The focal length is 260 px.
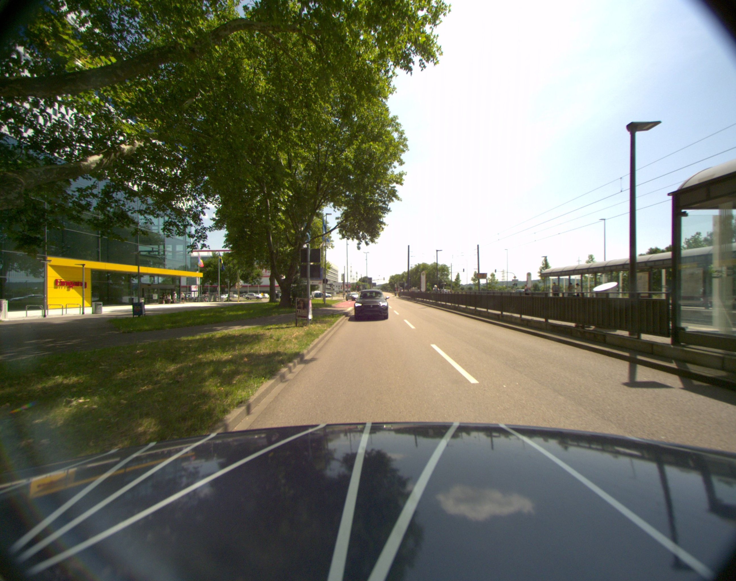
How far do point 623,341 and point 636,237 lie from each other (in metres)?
2.36

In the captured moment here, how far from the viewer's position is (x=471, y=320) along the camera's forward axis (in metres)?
12.8

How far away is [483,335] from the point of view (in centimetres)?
913

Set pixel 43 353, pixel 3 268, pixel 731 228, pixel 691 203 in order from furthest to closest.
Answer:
pixel 3 268 → pixel 43 353 → pixel 691 203 → pixel 731 228

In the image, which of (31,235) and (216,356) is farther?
(31,235)

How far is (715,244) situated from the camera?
4709 mm

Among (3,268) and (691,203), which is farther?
(3,268)

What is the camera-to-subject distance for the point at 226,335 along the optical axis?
9511mm

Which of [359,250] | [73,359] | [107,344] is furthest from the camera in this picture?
[359,250]

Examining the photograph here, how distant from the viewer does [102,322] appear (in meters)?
16.9

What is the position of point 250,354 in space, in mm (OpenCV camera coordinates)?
(-2933, 1512, 6376)

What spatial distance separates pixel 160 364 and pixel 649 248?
87.5 m

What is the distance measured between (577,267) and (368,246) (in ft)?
56.7

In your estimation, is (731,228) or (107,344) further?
(107,344)

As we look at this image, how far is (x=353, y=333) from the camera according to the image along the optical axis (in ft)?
33.8

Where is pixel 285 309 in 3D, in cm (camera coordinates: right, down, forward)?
(-635, 125, 1961)

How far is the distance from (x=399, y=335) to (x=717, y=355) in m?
7.05

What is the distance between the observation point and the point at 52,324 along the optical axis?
15.5m

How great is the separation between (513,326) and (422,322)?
426 centimetres

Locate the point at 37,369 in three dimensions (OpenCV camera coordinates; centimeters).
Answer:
(-660, 151, 515)

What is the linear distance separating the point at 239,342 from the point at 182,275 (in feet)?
139

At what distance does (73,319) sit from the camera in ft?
59.7

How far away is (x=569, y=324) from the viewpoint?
7.24 meters
